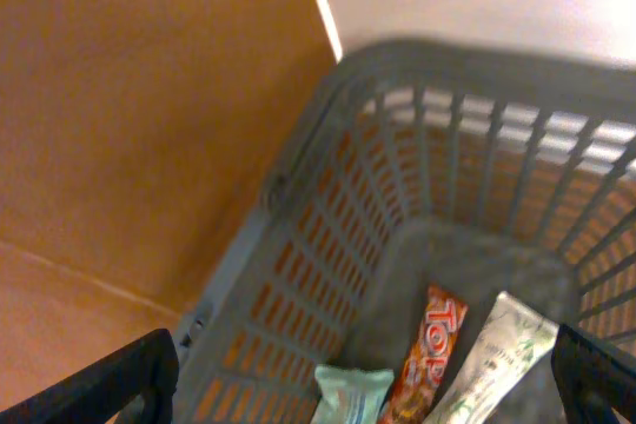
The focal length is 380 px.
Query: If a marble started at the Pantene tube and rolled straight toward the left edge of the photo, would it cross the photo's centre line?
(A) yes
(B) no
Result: A
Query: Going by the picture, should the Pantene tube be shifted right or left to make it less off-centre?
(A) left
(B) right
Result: A
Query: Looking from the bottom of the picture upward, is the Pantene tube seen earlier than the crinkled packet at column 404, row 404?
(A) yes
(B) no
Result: B
